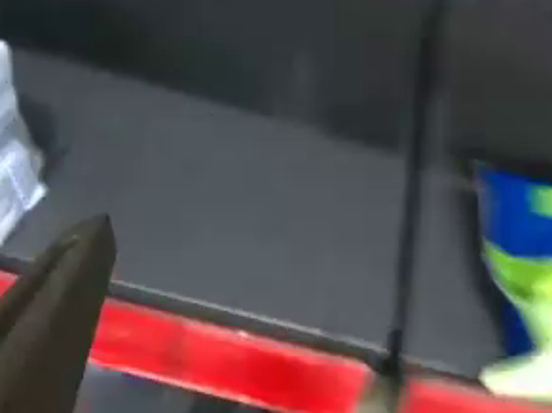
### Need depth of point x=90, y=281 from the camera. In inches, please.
4.5

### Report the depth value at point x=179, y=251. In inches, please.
12.5

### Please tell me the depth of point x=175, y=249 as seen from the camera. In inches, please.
12.5

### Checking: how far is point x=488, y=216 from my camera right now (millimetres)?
321

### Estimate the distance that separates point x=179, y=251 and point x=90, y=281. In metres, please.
0.202

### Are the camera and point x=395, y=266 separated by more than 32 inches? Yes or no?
no

